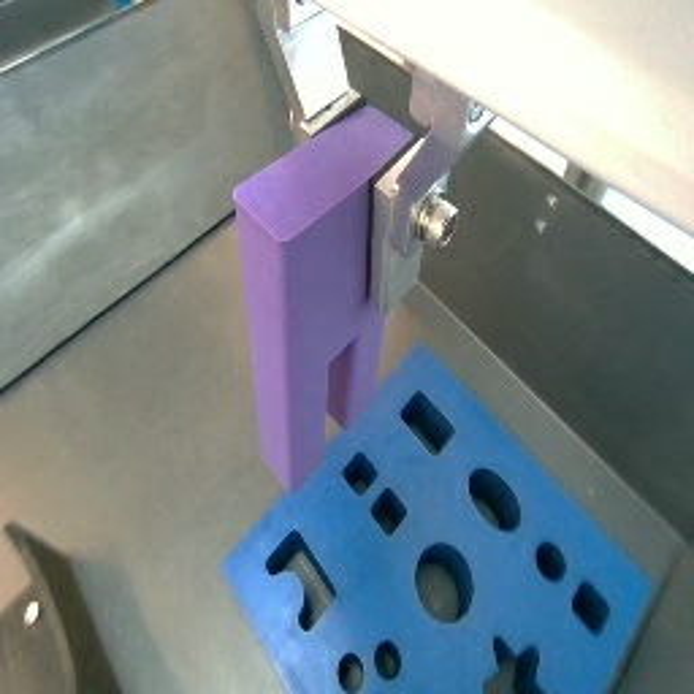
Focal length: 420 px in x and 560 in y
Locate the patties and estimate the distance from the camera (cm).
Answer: The camera can't see the patties from here.
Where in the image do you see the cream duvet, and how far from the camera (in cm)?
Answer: I can't spot any cream duvet.
Is the gap between the camera and the spot at pixel (286,432) smaller than 30 centimetres? (yes/no)
Answer: Yes.
what depth is the tall purple double-square peg at (315,299) at
Roughly is fine. Tell me briefly.
Answer: 13 centimetres from the camera.
Does the spot at pixel (323,540) or the spot at pixel (212,55) sit farther from the camera? Tell me briefly.
Answer: The spot at pixel (212,55) is the more distant one.
